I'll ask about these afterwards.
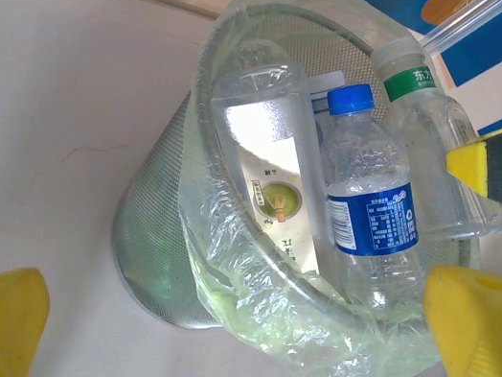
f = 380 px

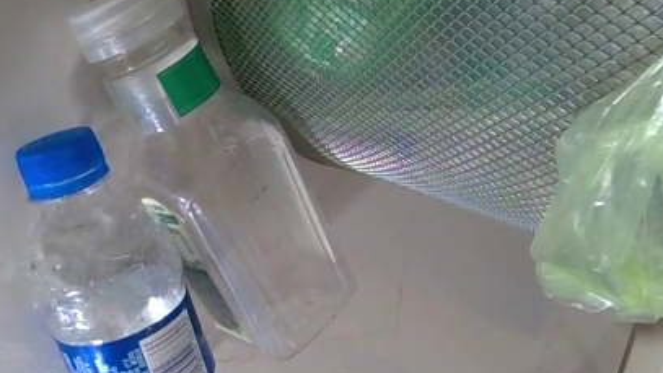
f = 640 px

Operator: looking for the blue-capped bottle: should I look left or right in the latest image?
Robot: Left.
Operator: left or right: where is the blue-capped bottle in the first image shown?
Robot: Right.
